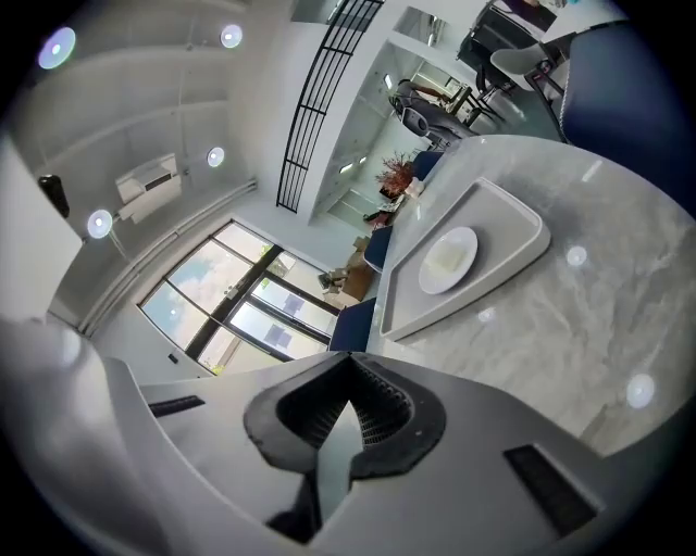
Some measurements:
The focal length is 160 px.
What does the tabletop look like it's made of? It looks like polished grey marble or a marble-effect stone.
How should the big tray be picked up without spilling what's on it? Hold opposite edges and keep it level.
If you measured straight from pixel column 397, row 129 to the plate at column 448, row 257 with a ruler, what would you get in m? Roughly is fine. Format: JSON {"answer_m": 6.5}
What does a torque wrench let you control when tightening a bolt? How much twisting force is applied.
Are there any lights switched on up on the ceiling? Yes, several round ceiling lights are glowing.
